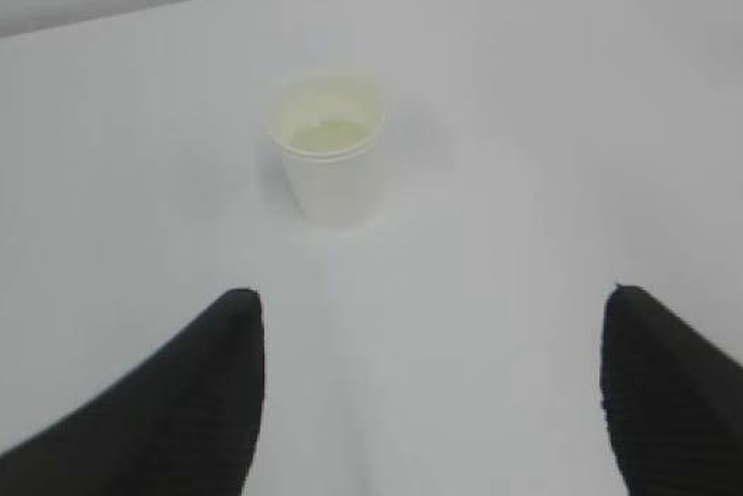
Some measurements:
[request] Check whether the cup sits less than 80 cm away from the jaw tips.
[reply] yes
